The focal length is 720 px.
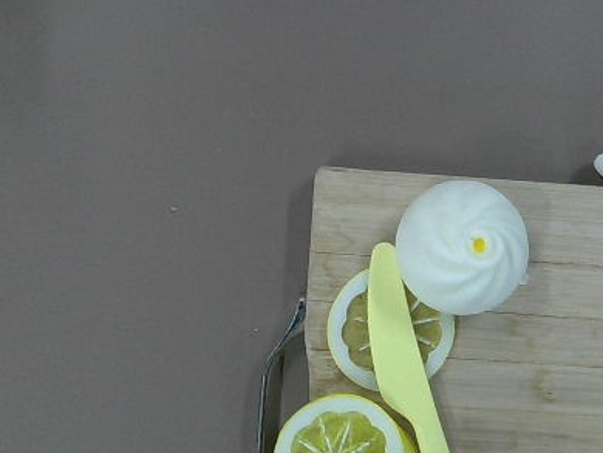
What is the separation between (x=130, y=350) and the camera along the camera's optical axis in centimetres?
33.7

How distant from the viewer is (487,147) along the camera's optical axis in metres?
0.344

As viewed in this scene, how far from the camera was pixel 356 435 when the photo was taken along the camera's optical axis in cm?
30.4

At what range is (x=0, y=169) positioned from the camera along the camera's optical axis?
0.344 meters

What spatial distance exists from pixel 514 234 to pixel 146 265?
0.549ft

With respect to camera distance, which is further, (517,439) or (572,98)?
(572,98)

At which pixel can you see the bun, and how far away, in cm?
[466, 240], 28.7 cm

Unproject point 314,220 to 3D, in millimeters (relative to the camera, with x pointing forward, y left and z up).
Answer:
(326, -6, 3)

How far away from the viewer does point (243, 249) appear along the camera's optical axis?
1.116 ft

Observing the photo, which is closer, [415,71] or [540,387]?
[540,387]

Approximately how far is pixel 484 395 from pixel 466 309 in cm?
5.0

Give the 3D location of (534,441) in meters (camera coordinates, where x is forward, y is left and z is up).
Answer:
(0.319, -0.104, -0.096)

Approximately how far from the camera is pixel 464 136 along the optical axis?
1.129 ft

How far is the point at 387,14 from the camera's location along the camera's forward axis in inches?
13.73

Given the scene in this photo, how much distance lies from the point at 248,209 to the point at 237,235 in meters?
0.013

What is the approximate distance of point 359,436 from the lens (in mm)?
304

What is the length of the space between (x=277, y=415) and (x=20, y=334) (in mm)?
123

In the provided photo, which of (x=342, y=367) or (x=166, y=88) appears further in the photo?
(x=166, y=88)
